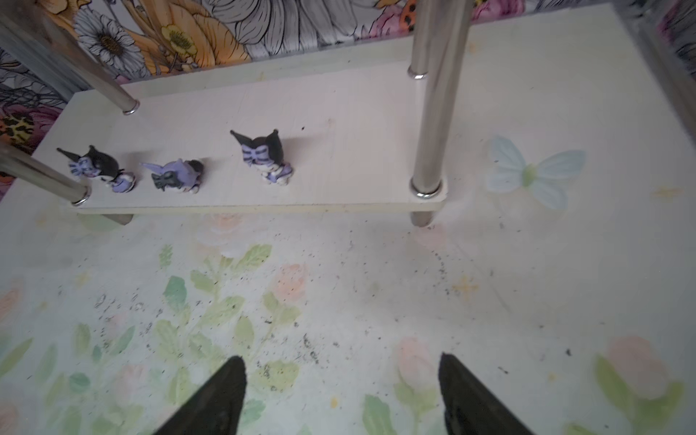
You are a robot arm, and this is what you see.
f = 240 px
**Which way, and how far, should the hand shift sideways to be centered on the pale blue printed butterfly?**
right by 21.5 cm

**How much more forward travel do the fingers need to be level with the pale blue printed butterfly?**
22.8 cm

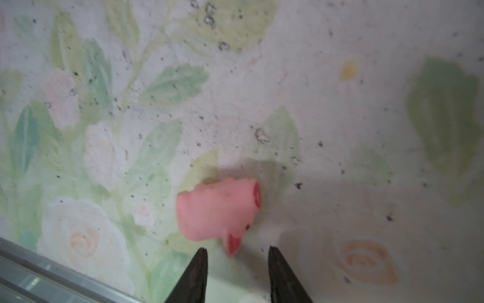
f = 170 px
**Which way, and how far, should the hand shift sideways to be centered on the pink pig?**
left by 0.8 cm

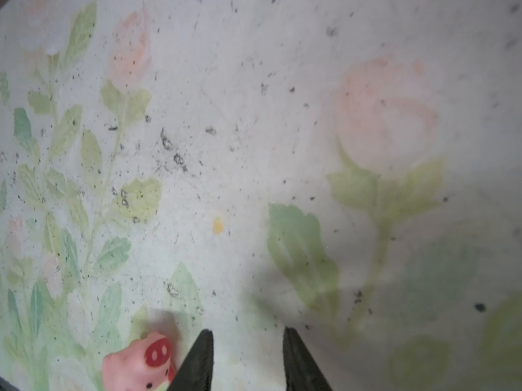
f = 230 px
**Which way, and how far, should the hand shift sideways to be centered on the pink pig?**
left by 5.7 cm

